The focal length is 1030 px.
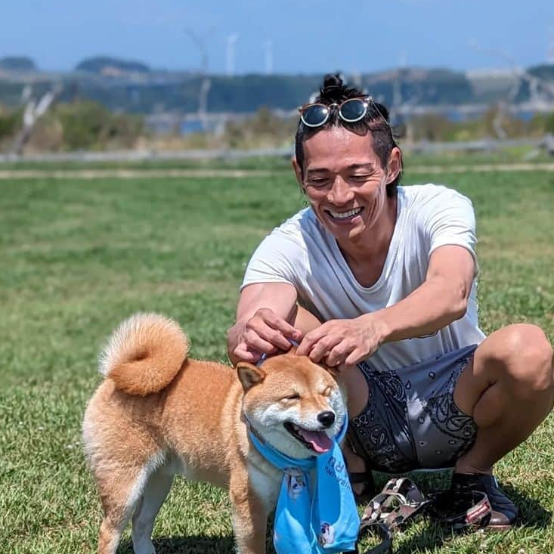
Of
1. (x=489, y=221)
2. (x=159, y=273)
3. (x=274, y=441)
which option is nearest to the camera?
(x=274, y=441)

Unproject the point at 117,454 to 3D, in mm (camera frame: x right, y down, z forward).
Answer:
(-539, 600, 3477)

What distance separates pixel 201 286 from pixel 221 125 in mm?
35660

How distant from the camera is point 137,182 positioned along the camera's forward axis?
26.0 meters

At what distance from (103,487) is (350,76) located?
52.9 meters

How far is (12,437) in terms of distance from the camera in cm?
544

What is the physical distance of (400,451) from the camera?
4.04 m

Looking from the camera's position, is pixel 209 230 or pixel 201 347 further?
pixel 209 230

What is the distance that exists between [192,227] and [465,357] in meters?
13.1

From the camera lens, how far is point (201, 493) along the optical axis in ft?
14.9

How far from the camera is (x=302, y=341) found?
126 inches

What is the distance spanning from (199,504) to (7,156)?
3545 cm

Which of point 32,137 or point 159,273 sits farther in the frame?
point 32,137

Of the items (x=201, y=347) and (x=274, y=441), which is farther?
(x=201, y=347)

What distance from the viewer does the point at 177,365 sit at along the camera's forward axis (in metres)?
3.53

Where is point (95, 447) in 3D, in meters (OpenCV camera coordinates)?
(-0.62, 0.58, 3.50)

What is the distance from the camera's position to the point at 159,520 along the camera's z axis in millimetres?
4258

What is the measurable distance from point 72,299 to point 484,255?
457 cm

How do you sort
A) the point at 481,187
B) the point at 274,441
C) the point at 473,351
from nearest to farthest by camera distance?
the point at 274,441, the point at 473,351, the point at 481,187

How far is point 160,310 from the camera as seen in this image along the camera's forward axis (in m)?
9.72

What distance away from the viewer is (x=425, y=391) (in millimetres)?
3934

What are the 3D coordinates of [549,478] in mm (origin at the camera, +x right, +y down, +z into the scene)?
(1145, 849, 4259)

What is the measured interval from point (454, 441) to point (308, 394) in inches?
44.7
